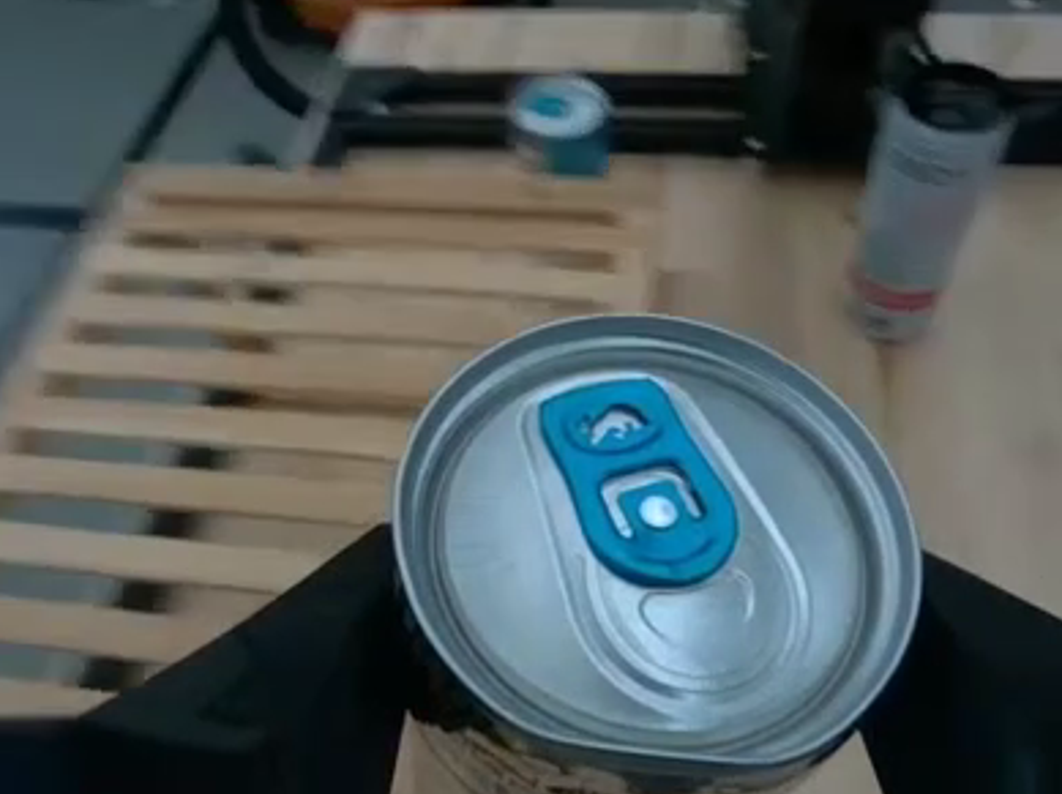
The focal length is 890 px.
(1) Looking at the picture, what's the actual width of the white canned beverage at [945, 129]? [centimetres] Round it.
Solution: That'd be about 5 centimetres.
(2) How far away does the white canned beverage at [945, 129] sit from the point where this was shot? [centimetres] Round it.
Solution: I'd say 41 centimetres.
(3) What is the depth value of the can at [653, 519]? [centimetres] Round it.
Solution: 7 centimetres, roughly.
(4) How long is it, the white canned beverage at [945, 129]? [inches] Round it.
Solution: About 6 inches, I think.
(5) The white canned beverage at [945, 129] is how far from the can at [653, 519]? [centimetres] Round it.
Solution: The distance is about 41 centimetres.
